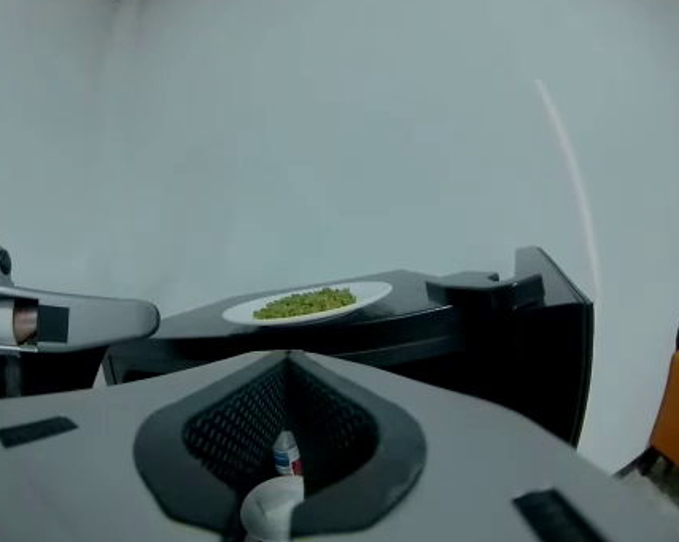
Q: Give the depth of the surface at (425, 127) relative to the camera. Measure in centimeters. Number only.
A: 46.6
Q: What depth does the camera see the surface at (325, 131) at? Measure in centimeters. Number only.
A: 47.9
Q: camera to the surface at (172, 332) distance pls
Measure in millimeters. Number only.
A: 175
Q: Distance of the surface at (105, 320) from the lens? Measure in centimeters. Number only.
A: 9.8
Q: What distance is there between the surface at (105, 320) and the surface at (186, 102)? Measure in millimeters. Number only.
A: 705
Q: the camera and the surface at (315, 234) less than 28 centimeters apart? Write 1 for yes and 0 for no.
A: 0
